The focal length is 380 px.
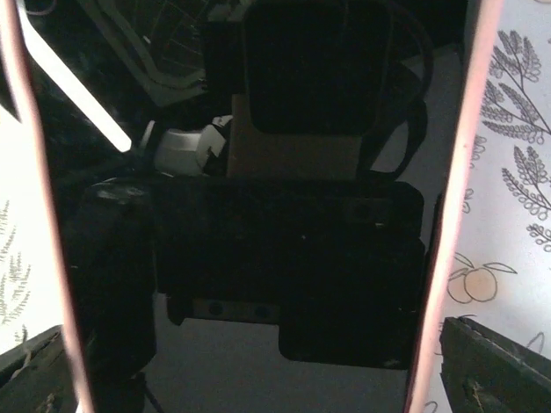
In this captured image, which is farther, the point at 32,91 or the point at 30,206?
the point at 30,206

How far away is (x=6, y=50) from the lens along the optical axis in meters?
0.061

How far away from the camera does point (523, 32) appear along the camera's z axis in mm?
126

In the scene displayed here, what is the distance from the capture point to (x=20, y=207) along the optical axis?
0.461 ft

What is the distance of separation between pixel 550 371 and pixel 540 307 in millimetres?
49

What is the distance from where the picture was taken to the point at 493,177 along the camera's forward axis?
117 mm

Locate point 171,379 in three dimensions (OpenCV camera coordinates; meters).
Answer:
(-0.032, 0.053, 0.114)

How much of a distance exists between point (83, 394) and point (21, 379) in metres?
0.015

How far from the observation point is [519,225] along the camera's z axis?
11.3 cm

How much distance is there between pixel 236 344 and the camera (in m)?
0.114

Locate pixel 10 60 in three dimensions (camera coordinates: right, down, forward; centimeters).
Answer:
(-4.5, -2.5, 6.1)

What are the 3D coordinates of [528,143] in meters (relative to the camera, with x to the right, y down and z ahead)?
(0.076, -0.019, 0.118)

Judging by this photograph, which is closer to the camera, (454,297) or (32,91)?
(32,91)

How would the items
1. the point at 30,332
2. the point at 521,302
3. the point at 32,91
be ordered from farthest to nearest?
the point at 30,332, the point at 521,302, the point at 32,91

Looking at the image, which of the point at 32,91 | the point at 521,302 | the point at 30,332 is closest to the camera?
the point at 32,91

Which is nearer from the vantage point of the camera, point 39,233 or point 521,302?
point 521,302

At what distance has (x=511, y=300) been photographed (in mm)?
108

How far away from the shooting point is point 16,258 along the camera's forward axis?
13.5cm

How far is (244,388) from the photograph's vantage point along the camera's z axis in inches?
4.42

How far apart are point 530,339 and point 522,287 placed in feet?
0.045

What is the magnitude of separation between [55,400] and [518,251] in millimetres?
128

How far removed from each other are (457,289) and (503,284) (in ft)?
0.040

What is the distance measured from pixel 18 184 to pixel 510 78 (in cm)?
18.0
